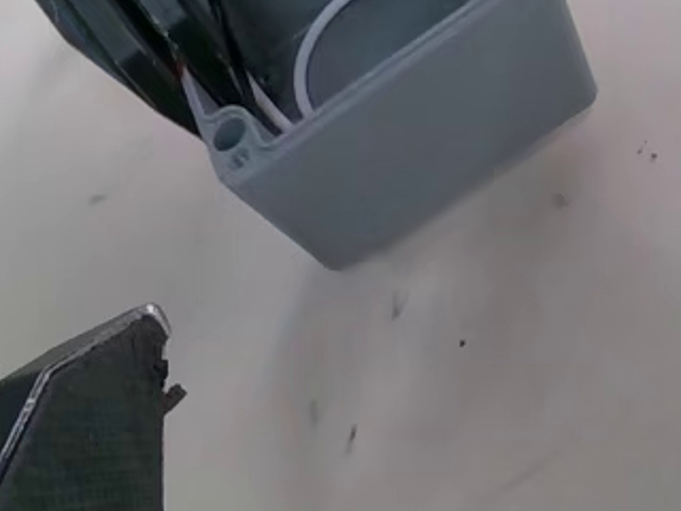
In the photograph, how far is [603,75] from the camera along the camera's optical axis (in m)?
0.180

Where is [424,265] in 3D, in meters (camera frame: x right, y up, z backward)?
(0.017, -0.002, -0.173)

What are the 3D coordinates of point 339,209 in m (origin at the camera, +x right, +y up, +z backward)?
(0.000, 0.009, -0.164)

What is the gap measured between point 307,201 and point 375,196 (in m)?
0.015

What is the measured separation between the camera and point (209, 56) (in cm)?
15.7

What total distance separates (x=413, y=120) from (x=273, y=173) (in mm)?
27

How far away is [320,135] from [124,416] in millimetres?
68

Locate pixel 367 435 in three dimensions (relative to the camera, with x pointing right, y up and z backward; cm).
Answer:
(0.5, -3.4, -16.2)

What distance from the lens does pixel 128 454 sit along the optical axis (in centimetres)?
9.2

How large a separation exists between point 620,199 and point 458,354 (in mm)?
46

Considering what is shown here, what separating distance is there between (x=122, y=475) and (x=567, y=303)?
3.95 inches

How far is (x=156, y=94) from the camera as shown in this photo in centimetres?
16.6

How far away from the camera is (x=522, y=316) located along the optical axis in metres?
0.164

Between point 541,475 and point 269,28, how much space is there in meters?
0.113

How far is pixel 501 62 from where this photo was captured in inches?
5.84

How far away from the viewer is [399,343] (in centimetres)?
16.8

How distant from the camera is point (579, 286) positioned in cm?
16.3

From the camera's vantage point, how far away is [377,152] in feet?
0.510
